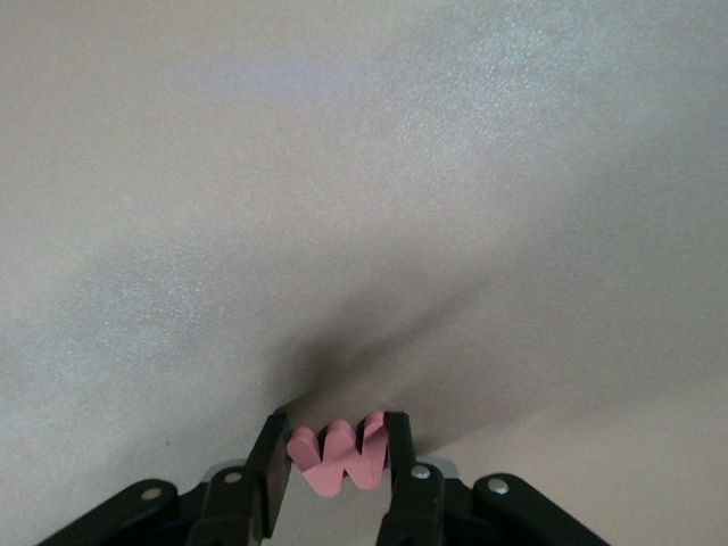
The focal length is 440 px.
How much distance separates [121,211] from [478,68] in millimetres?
125

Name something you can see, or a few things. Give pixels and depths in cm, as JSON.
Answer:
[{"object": "red letter", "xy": [337, 460], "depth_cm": 15.1}]

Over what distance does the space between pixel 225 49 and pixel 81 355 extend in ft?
0.380

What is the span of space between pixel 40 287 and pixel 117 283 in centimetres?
2.7

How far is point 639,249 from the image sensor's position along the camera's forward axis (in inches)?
5.70

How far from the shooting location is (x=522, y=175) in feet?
0.464

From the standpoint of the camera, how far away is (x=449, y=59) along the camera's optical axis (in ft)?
0.446

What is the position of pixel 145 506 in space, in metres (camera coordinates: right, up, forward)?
(-0.052, -0.054, 0.102)

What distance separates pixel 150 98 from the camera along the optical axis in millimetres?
140

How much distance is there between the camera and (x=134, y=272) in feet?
0.490

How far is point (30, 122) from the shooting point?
14.1cm

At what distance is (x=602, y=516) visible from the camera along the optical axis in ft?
0.531

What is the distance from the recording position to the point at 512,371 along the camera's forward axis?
0.153 metres

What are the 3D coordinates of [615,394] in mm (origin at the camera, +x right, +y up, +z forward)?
(88, -42, 154)

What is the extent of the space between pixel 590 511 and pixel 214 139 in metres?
0.188

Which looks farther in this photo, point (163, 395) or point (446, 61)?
point (163, 395)
